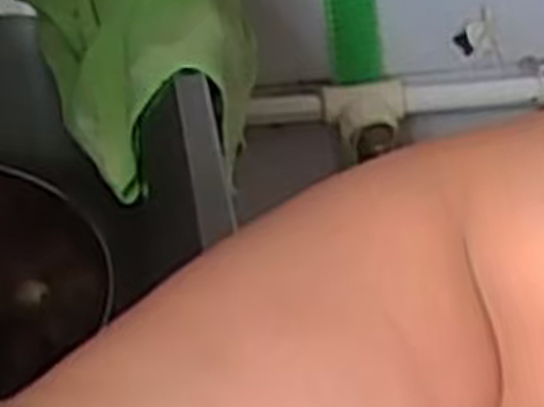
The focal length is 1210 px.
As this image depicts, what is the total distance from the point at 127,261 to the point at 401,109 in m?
0.306

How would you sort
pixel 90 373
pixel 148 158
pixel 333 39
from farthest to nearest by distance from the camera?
pixel 333 39 > pixel 148 158 > pixel 90 373

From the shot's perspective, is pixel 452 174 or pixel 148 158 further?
pixel 148 158

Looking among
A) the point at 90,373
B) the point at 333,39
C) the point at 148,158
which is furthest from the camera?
the point at 333,39

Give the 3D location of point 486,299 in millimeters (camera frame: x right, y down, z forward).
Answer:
(60, 27, 344)

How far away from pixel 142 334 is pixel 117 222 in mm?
316

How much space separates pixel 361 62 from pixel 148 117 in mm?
353

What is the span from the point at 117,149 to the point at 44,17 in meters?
0.097

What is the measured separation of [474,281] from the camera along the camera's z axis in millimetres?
344

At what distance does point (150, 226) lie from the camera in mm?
639

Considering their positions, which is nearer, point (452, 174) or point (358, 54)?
point (452, 174)

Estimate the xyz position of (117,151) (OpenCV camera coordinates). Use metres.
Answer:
(-0.078, -0.026, 0.614)

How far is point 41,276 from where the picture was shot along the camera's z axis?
0.663m

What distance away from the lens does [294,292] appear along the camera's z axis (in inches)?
13.23

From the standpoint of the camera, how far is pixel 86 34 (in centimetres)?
63.8

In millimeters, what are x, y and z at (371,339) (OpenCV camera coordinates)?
(27, 37, 331)

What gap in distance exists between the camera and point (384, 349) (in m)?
0.331

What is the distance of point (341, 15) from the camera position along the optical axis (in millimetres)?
869

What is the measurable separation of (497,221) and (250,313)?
7.4cm

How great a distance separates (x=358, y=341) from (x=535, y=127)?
0.090m

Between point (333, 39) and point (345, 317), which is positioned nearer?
point (345, 317)

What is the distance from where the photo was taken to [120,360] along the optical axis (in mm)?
317

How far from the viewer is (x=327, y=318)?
1.089ft
